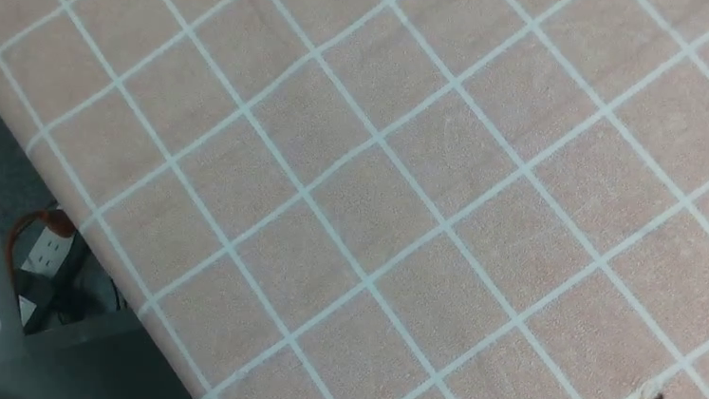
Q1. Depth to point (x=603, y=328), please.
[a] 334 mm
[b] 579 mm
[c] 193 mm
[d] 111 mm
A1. a

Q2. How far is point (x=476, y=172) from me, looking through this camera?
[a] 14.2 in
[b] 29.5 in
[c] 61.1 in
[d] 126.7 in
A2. a

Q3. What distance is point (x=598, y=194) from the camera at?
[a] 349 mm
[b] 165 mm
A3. a

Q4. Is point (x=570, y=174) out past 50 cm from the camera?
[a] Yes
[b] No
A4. b

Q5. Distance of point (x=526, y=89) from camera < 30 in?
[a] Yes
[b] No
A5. a

